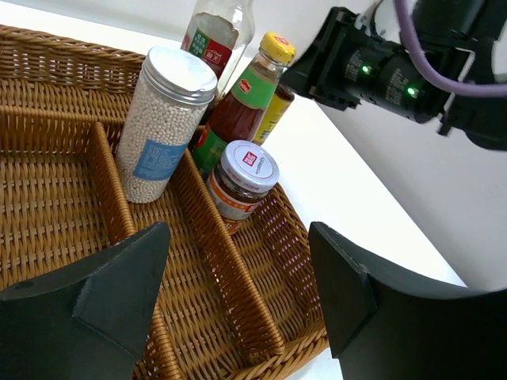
### How deep is the yellow cap relative to the fingertips, in the gripper's pointing direction? Use centimeters.
Approx. 19.2 cm

### The distance from the gripper fingertips to the white-lidded jar at (177, 85) is what? Use centimeters.
Approx. 13.2 cm

### Is the yellow cap located at the right of the gripper, in this picture?
Yep

### Is the pointing axis of your fingers within 4 cm of the small jar at (245, 174)?
Nope

